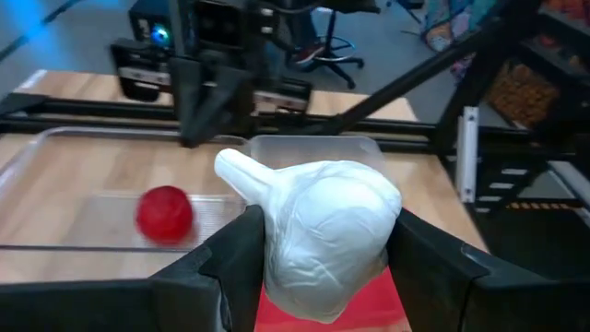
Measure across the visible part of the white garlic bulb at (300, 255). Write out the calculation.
True size ≈ 5.3 cm
Opposite edges: (294, 315), (310, 163)
Size in the image = √((310 − 294)² + (315 − 163)²) = 153 px
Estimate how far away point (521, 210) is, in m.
1.641
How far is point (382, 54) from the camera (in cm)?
272.8
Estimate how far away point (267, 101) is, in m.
0.286
